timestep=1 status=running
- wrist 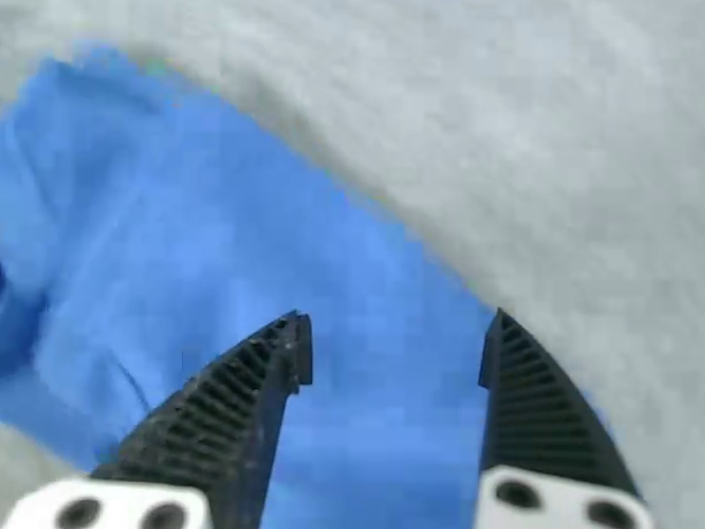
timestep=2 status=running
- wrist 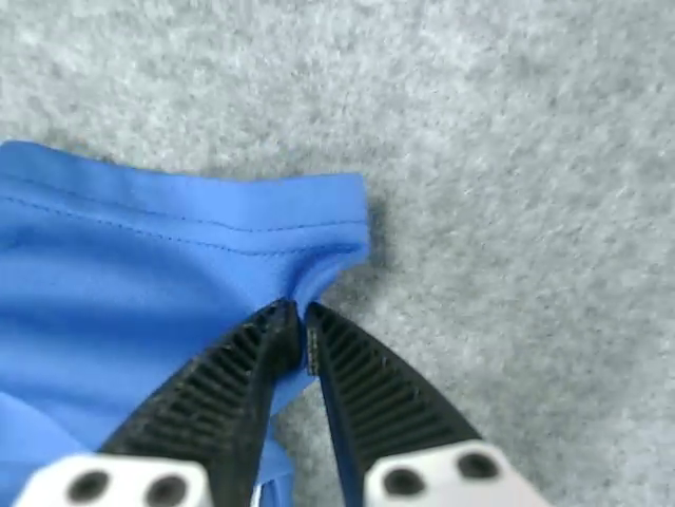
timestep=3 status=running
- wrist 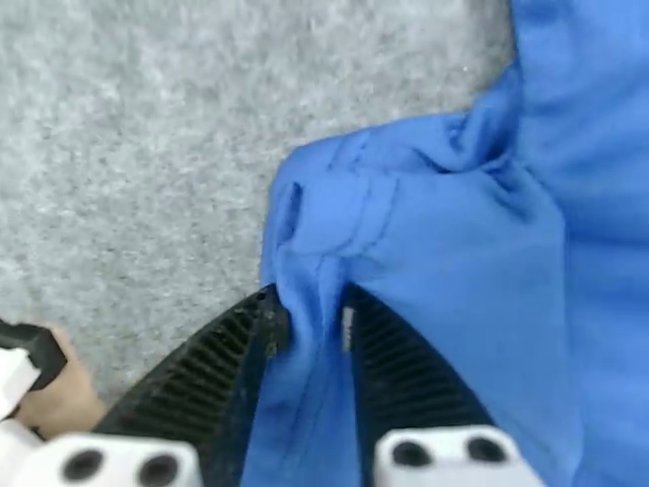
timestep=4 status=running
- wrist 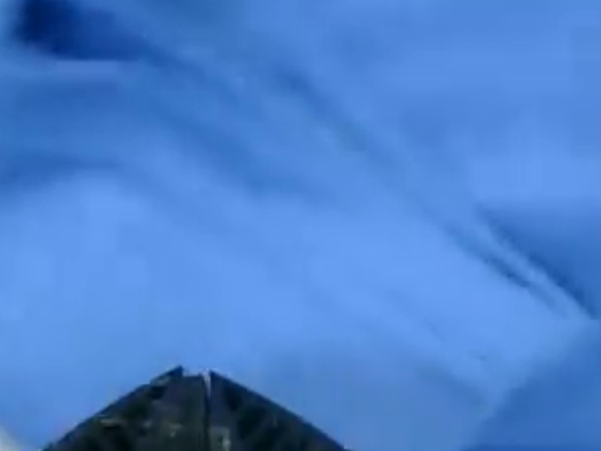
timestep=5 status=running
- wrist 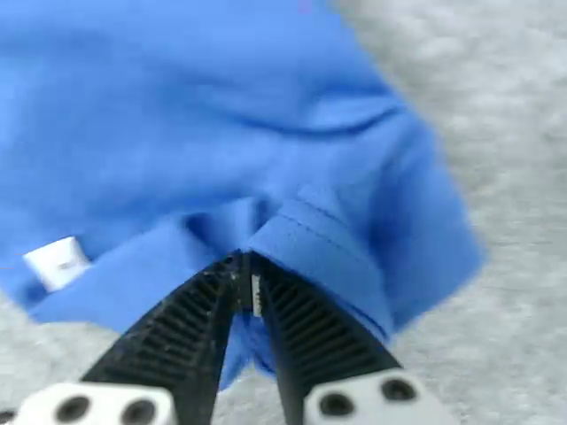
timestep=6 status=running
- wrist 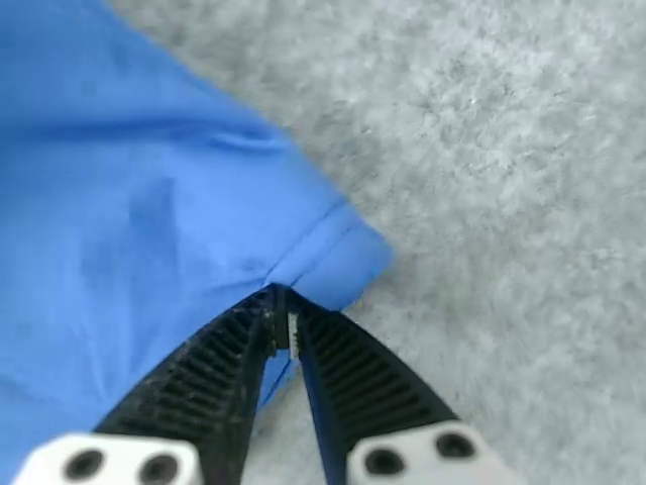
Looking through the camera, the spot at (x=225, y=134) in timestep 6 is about 12.1 cm away.
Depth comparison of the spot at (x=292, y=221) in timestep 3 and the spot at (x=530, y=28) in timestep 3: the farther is the spot at (x=292, y=221) in timestep 3.
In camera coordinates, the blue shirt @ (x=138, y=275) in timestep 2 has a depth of 13.5 cm.
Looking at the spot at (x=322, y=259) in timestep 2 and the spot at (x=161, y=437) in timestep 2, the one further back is the spot at (x=322, y=259) in timestep 2.
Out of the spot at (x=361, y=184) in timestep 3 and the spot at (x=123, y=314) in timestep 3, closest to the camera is the spot at (x=361, y=184) in timestep 3.
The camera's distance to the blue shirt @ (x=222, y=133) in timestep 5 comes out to 13.7 cm.
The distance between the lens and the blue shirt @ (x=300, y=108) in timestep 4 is 14.4 cm.
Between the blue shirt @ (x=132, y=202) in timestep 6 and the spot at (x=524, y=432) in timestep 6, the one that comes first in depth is the blue shirt @ (x=132, y=202) in timestep 6.
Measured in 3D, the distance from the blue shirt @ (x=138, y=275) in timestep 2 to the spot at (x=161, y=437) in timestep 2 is 6.2 cm.
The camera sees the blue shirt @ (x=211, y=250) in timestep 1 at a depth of 19.0 cm.
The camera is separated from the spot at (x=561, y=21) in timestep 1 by 16.1 cm.
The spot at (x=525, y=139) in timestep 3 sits 9.5 cm from the camera.
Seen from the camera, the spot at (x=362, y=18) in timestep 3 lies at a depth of 9.2 cm.
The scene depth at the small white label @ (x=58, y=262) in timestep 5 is 15.0 cm.
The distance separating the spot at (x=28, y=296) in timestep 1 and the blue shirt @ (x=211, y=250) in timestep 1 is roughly 7.2 cm.
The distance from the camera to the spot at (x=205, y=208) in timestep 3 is 11.3 cm.
